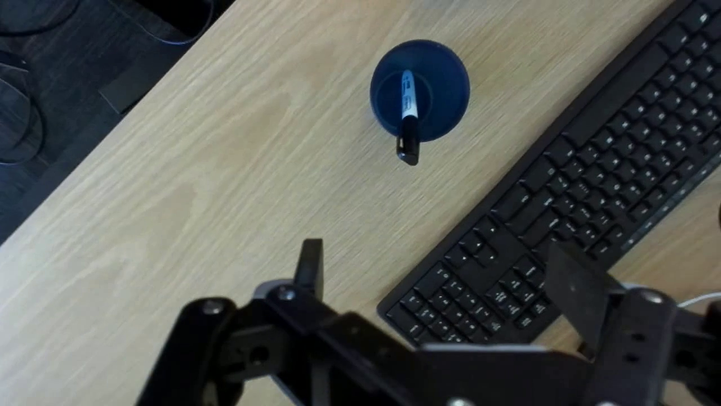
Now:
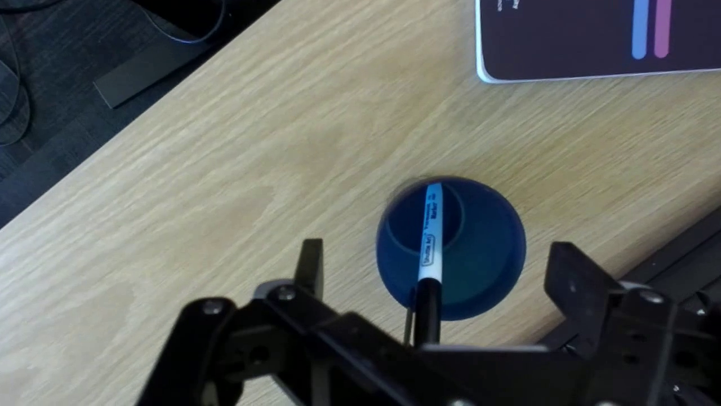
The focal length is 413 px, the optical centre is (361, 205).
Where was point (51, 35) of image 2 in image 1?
[55, 56]
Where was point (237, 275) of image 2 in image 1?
[272, 165]
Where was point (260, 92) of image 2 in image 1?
[273, 21]
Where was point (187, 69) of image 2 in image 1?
hidden
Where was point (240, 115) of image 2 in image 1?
[260, 40]
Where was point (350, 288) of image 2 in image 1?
[358, 165]
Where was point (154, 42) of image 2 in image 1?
[150, 49]
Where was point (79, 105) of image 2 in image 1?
[87, 117]
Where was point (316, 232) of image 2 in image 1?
[327, 123]
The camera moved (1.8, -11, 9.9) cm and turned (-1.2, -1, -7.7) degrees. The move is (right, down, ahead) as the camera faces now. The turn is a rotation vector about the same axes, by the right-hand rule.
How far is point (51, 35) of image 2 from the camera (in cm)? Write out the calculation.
Same point in image 1: (55, 56)
Lens distortion: small
Corrected for the turn = (55, 56) rotated by (1.2, 1, 7.7) degrees = (86, 9)
Shift in x = 86 - 51 = 35 px
Pixels from centre = 86 - 361 = -275 px
Depth = (focal length * move right - pixels from centre * move ahead) / shift = (413 * 1.8 - (-275) * 9.9) / 35 = (743.4 - (-2722.5)) / 35 = 3465.9 / 35 = 99.0 cm
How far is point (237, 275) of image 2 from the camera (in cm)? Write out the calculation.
Same point in image 1: (272, 165)
Lens distortion: small
Corrected for the turn = (272, 165) rotated by (1.2, 1, 7.7) degrees = (286, 145)
Shift in y = 145 - 275 = -130 px
Pixels from centre = 145 - 205 = -60 px
Depth = (focal length * move down - pixels from centre * move ahead) / shift = (413 * (-11) - (-60) * 9.9) / (-130) = (-4543 - (-594)) / (-130) = -3949 / (-130) = 30.4 cm
